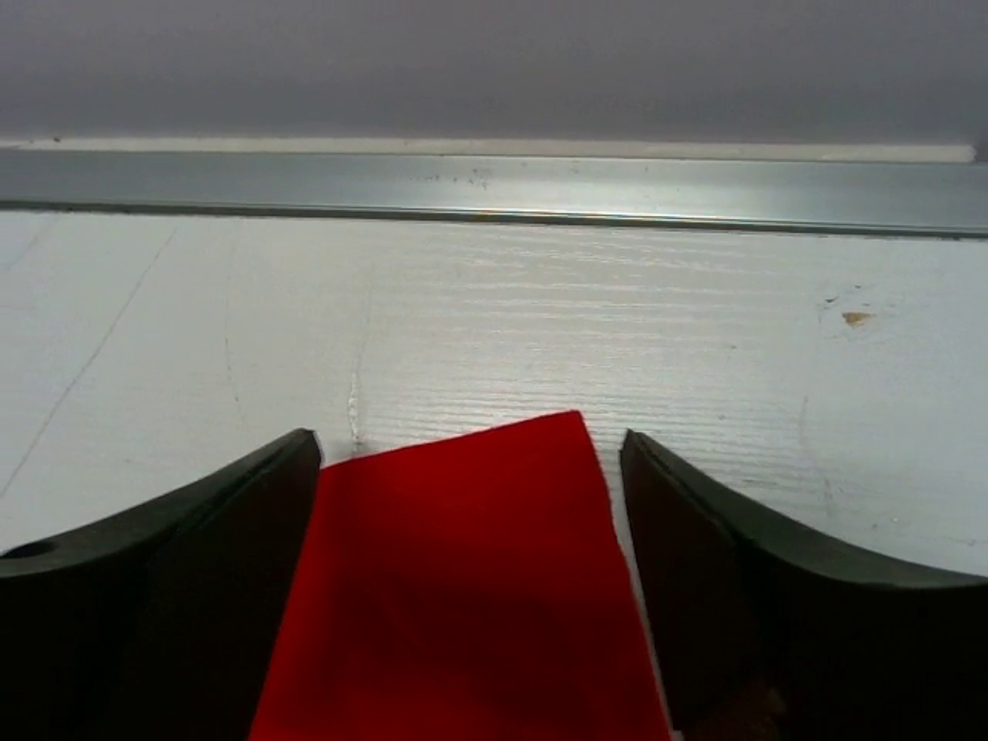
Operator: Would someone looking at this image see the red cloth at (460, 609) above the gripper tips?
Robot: no
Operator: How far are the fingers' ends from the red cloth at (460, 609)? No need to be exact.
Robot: roughly 4 cm
